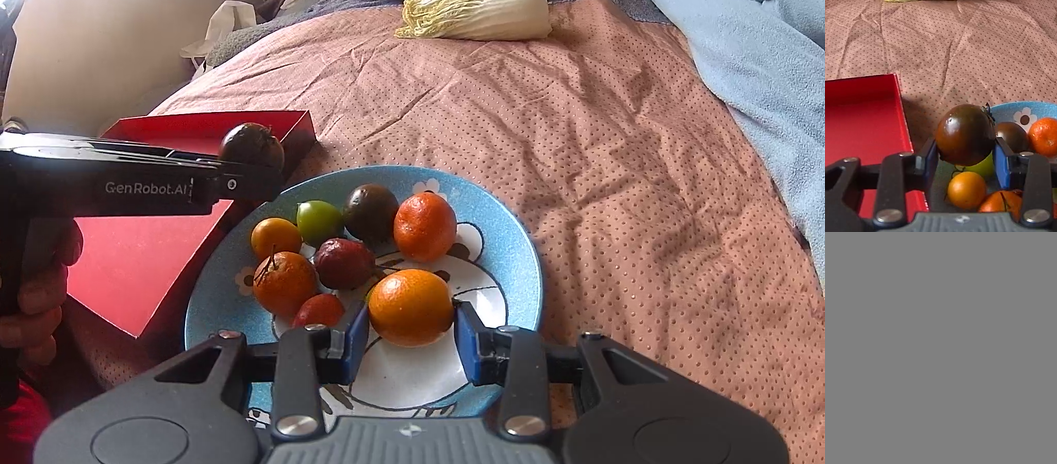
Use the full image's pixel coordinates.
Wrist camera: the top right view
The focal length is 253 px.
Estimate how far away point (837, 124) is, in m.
0.232
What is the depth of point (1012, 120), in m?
0.259
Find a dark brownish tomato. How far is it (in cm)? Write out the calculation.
Position in the image: (965, 134)
Endpoints: (954, 107), (975, 164)
Span in pixels = √((975 - 954)² + (164 - 107)²) = 61 px
Physical span ≈ 3.4 cm
Depth = focal length · physical span / span in pixels = 253 · 3.4 / 61 = 14.1 cm
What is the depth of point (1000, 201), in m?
0.172
